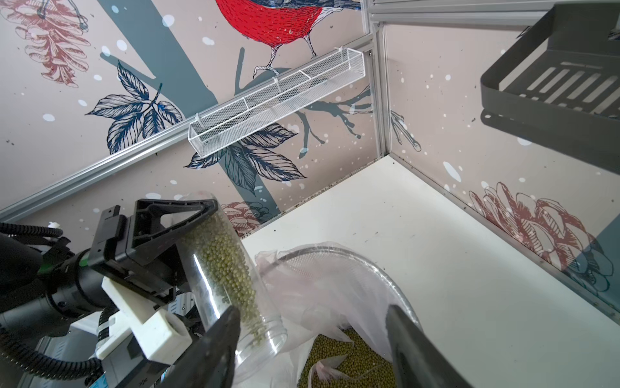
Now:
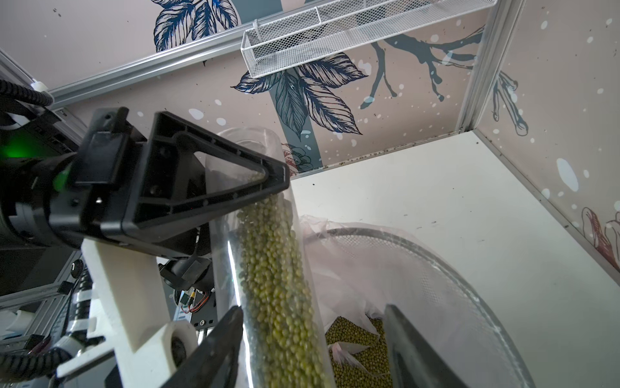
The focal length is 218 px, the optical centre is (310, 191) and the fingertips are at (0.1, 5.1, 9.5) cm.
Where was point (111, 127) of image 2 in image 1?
[112, 215]
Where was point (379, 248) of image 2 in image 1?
[319, 260]
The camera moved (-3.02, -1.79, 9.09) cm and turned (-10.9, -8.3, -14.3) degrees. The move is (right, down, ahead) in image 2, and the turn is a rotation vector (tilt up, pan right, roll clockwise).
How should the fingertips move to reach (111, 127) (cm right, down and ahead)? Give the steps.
Same point in image 1: (112, 215)
Lens distortion: small
With the camera's turn undone = (112, 215) rotated by (10.9, 8.3, 14.3) degrees = (165, 132)
Parallax in x = 165 − 111 = 54 px
Pixels from centre = 165 − 310 = -145 px
Depth = (focal length × move right − pixels from centre × move ahead) / parallax = (218 × (-3.02) − (-145) × 9.09) / 54 = (-658.36 − (-1318.05)) / 54 = 659.69 / 54 = 12.2 cm
Right of the camera ≈ -11.2 cm
Down from the camera ≈ -3.4 cm
From the fingertips = (right, down, depth) − fingertips = (-11.2, -3.4, 12.2) − (0.1, 5.1, 9.5) = (-11.3, -8.5, 2.7) cm
Between the fingers? no
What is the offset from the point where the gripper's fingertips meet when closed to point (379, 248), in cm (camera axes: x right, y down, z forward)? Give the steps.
Same point in image 1: (319, 260)
Lens distortion: small
With the camera's turn undone = (319, 260) rotated by (10.9, 8.3, 14.3) degrees = (338, 221)
Parallax in x = 338 − 379 = -41 px
Pixels from centre = 338 − 310 = 28 px
Depth = (focal length × move right − pixels from centre × move ahead) / parallax = (218 × (-3.02) − 28 × 9.09) / (-41) = (-658.36 − 254.52) / (-41) = -912.88 / (-41) = 22.3 cm
Right of the camera ≈ 7.1 cm
Down from the camera ≈ 5.4 cm
From the fingertips = (right, down, depth) − fingertips = (7.1, 5.4, 22.3) − (0.1, 5.1, 9.5) = (7.0, 0.3, 12.8) cm
Between the fingers? no
